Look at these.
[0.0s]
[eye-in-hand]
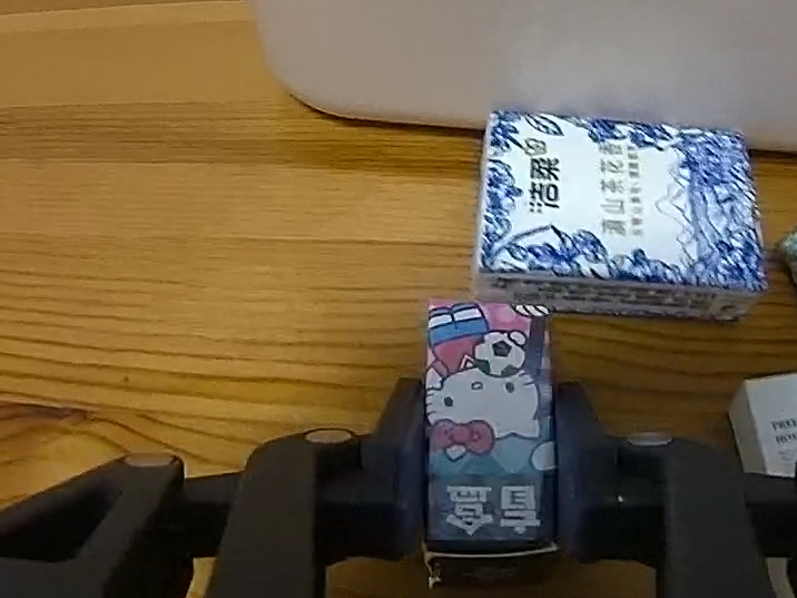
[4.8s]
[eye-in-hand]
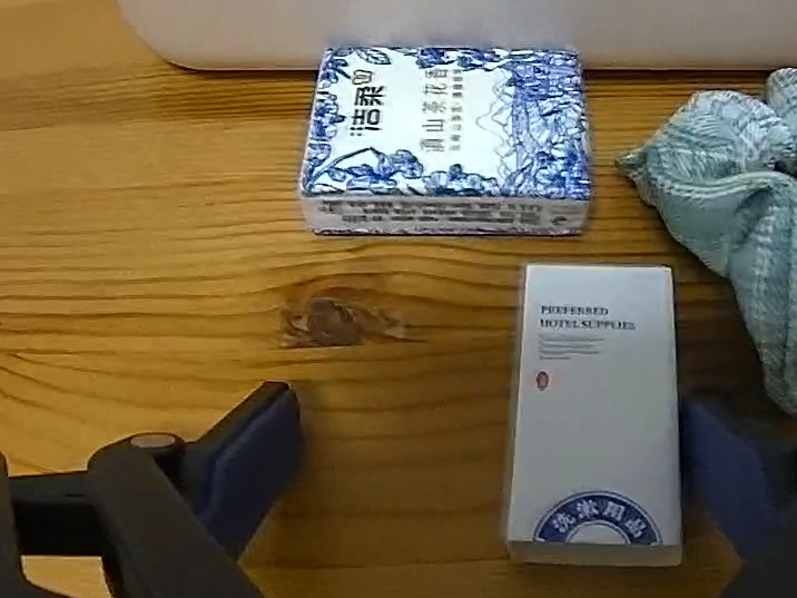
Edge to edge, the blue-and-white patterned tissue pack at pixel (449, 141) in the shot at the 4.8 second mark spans 63 millimetres.
